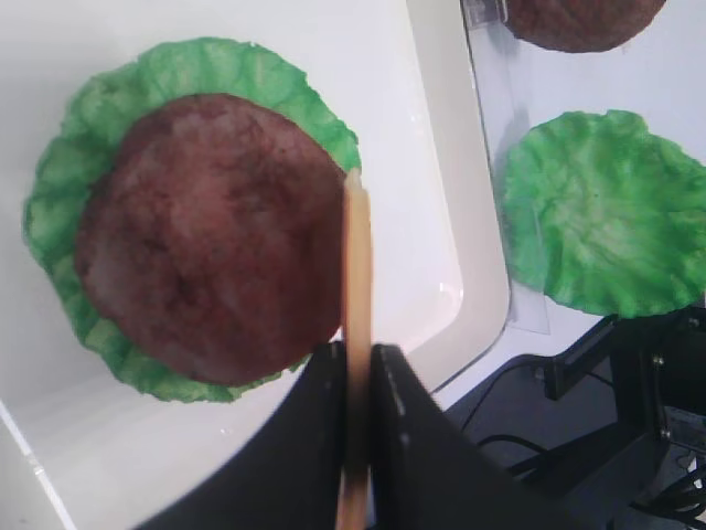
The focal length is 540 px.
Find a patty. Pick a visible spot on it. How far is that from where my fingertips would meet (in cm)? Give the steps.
Where the fingertips would meet: pixel (358, 364), depth ≈ 12.1 cm
Patty: pixel (211, 236), depth ≈ 16.3 cm
Ahead = object depth - fingertip depth = 16.3 - 12.1 = 4.2 cm
Right of the fingertips ≈ -4.4 cm
Down from the fingertips ≈ -2.9 cm
Total distance = sqrt(ahead^2 + right^2 + down^2) = sqrt(4.2^2 + (-4.4)^2 + (-2.9)^2) = 6.7 cm
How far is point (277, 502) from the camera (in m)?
0.063
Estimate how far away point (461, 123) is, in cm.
26.3
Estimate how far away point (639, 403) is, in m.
0.437
